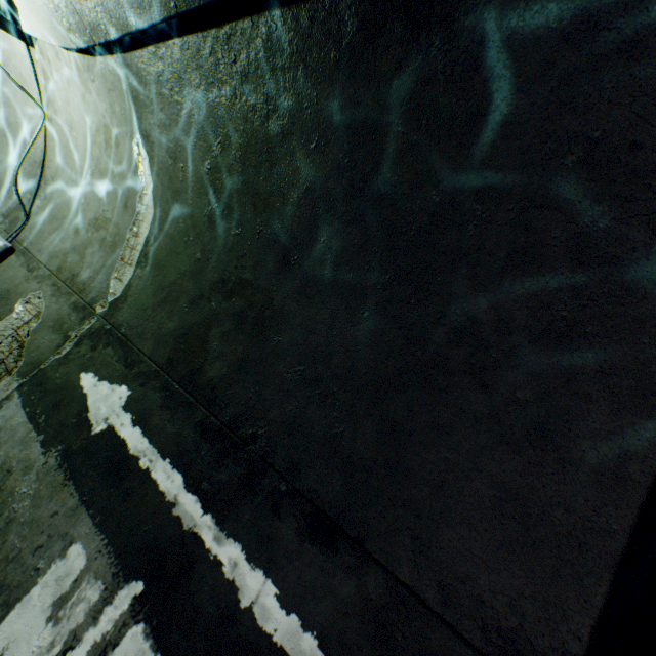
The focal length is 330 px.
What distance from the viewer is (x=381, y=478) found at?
158 cm

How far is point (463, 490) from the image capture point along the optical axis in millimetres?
1406

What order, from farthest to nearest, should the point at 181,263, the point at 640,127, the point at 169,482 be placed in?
the point at 181,263
the point at 169,482
the point at 640,127

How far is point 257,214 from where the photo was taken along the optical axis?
229cm

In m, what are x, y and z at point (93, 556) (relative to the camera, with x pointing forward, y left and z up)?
(1.89, 1.35, -1.32)

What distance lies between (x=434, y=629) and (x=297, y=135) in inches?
96.7

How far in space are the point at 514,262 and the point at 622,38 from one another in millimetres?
714

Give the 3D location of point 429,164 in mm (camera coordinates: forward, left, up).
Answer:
(1479, -460, 737)

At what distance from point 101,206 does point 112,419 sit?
273 centimetres

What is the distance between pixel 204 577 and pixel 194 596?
0.27 feet

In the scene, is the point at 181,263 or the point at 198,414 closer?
the point at 198,414

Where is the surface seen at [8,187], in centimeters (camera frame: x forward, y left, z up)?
(450, 438, 193)

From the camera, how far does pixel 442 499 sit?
4.71ft

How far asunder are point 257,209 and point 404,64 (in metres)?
1.24

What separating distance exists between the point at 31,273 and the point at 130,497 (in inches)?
145

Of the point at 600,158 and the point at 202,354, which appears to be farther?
the point at 202,354

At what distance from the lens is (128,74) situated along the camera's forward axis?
2830 millimetres

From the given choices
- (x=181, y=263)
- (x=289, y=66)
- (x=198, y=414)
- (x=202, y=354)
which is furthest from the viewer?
(x=181, y=263)

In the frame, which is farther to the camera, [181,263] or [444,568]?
[181,263]

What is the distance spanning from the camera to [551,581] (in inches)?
46.9

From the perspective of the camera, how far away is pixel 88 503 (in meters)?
2.11

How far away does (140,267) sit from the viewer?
129 inches

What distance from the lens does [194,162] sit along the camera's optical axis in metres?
2.66
